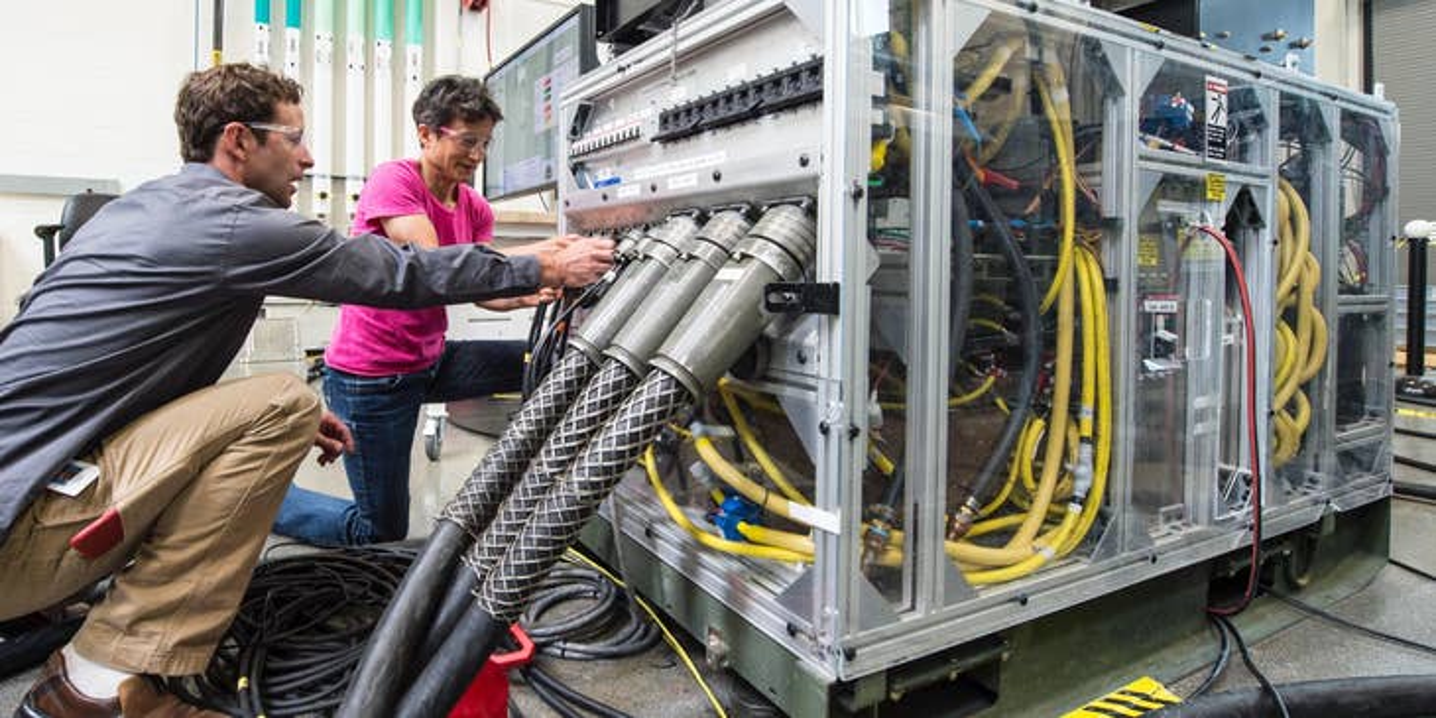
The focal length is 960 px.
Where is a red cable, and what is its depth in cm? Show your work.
Pixel: (1252, 429)
Edge pixels: (1220, 233), (1248, 602)
Apparent size = sqrt((1248 - 1220)**2 + (602 - 233)**2) = 370 px
True size ~ 90.3 cm
Depth = focal length * true size / apparent size = 960 * 90.3 / 370 = 234.3 cm
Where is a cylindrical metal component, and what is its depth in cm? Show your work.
Pixel: (579, 494)
Edge pixels: (486, 612), (671, 378)
Apparent size = sqrt((671 - 486)**2 + (612 - 378)**2) = 298 px
True size ~ 55.7 cm
Depth = focal length * true size / apparent size = 960 * 55.7 / 298 = 179.4 cm
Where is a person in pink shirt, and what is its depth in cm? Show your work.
Pixel: (412, 339)
Edge pixels: (349, 543), (478, 83)
Apparent size = sqrt((478 - 349)**2 + (543 - 83)**2) = 478 px
True size ~ 141.7 cm
Depth = focal length * true size / apparent size = 960 * 141.7 / 478 = 284.6 cm
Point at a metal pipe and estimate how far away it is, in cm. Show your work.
Pixel: (610, 384)
Edge pixels: (473, 569), (736, 211)
Apparent size = sqrt((736 - 473)**2 + (569 - 211)**2) = 444 px
True size ~ 88.9 cm
Depth = focal length * true size / apparent size = 960 * 88.9 / 444 = 192.2 cm
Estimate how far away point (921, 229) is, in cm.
186.2
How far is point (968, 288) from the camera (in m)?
1.952
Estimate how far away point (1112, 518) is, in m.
2.163
